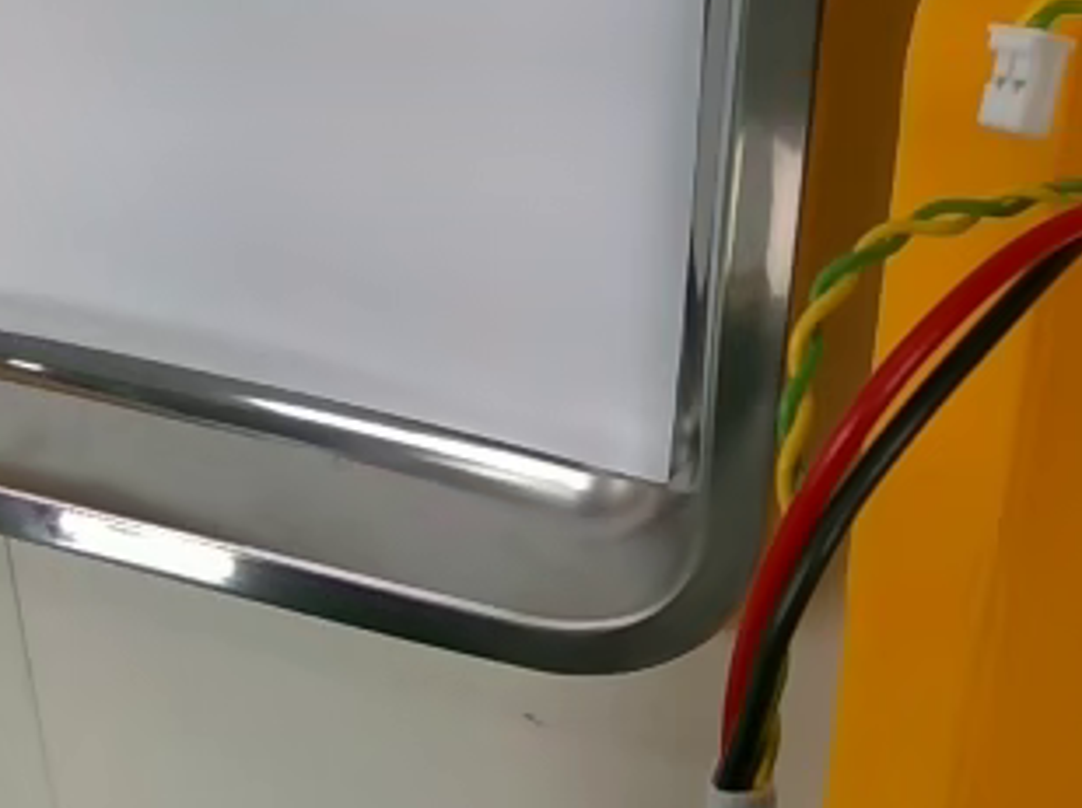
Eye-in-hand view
**Which direction, left or right, would you tug the white plug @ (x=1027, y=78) to get it farther from the middle of the image?**
right

**Starting from the centre of the picture, which direction leads away from the white plug, right or left?**
left

